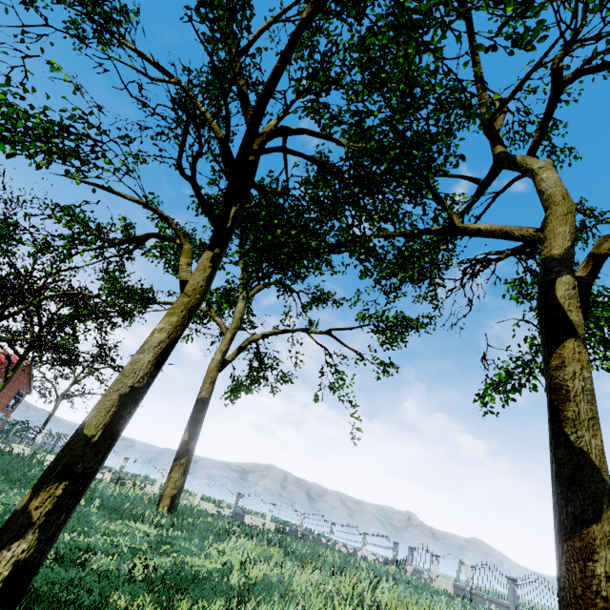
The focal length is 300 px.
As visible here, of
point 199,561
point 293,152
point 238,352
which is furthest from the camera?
point 238,352

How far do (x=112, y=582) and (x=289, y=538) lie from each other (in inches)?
645

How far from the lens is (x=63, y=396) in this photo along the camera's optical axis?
4038 cm

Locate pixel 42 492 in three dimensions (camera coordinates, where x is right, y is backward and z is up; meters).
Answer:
(-4.16, -4.83, -2.96)

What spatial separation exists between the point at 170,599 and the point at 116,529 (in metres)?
6.62

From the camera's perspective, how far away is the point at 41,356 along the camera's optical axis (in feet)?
162

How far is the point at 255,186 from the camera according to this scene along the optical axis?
11.4 meters

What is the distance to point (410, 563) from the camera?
1014 inches

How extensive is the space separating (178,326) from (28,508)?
12.7 ft

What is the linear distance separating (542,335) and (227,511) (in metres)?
27.5

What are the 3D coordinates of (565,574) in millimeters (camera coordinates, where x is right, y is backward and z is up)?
(3900, -4562, -4028)

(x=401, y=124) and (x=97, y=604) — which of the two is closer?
(x=97, y=604)

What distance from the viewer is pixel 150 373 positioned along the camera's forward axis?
6492 millimetres

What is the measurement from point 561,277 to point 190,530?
1722 centimetres

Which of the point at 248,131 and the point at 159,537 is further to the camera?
the point at 159,537

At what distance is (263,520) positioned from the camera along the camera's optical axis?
25781 mm

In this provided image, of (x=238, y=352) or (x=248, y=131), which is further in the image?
(x=238, y=352)

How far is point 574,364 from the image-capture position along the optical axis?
5.78m

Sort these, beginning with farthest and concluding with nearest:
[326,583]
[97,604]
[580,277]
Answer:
[326,583]
[580,277]
[97,604]

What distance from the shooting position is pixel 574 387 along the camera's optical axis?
559 cm

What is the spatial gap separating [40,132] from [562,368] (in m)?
11.4

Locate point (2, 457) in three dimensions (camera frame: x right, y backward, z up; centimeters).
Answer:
(-1764, -1778, -886)

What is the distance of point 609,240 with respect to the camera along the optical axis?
304 inches
